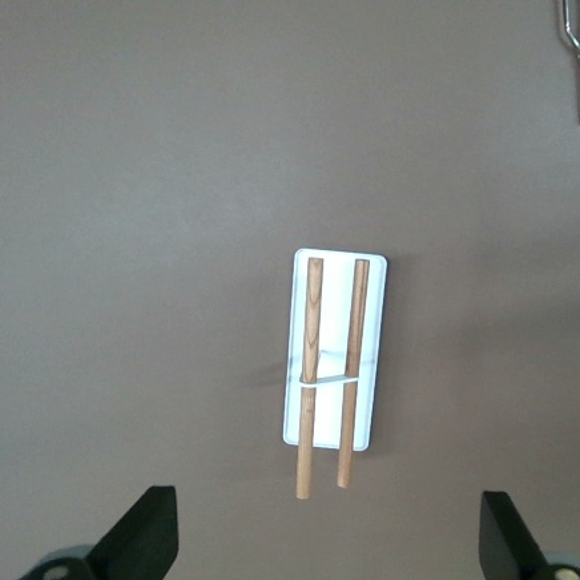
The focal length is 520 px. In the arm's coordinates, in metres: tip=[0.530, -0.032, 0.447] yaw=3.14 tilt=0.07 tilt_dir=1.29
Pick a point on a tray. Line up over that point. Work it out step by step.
Tray: pixel (334, 319)
Going straight down, the gripper lands at: (358, 332)
Offset right in the image ≈ -0.029 m
Offset up in the image ≈ 0.003 m
Image right, in the arm's axes = (cos(yaw), sin(yaw)) = (cos(3.14), sin(3.14)) = (-1.000, 0.002)
Image up, in the arm's axes = (-sin(yaw), cos(yaw)) = (-0.002, -1.000)
Move = offset right × image right + offset up × image up = -0.029 × (-1.000, 0.002) + 0.003 × (-0.002, -1.000) = (0.029, -0.003) m
Goal = tip + move = (0.530, -0.032) + (0.029, -0.003) = (0.559, -0.035) m
Distance to move = √(0.029² + (-0.003)²) = 0.029 m
Already lined up (within 0.02 m)? 0.029 ≥ 0.02, so no
